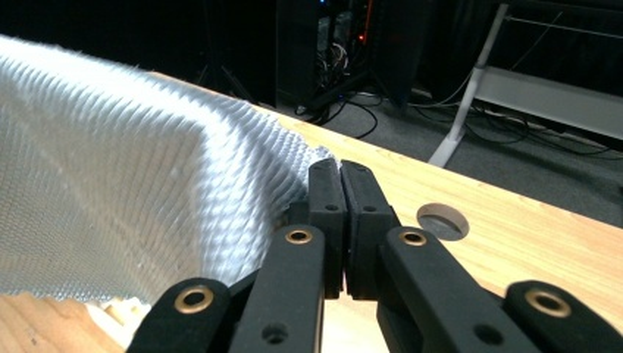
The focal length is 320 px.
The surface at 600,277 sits 26.8 centimetres from the camera.
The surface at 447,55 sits 166.8 centimetres from the camera.
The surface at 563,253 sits 28.5 centimetres from the camera.
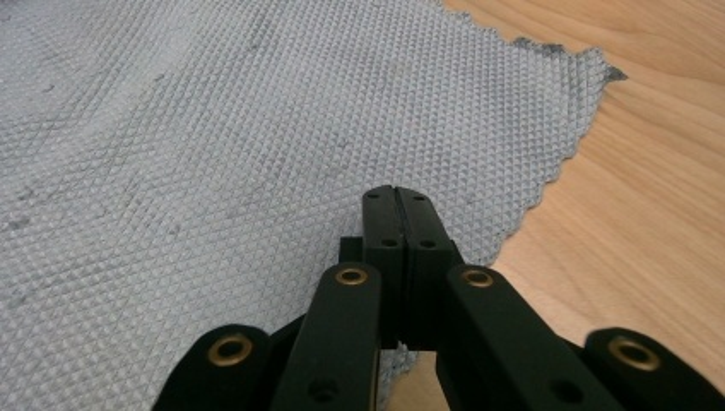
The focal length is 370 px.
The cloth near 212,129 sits 13.2 centimetres from the camera.
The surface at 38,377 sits 8.3 centimetres from the camera.
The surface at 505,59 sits 15.2 centimetres from the camera.
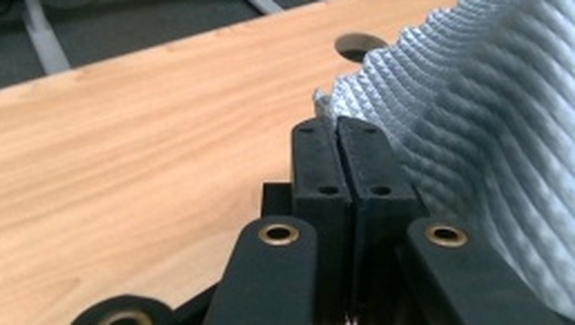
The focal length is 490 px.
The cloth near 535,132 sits 9.6 centimetres from the camera.
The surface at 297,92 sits 36.1 centimetres from the camera.
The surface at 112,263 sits 24.9 centimetres from the camera.
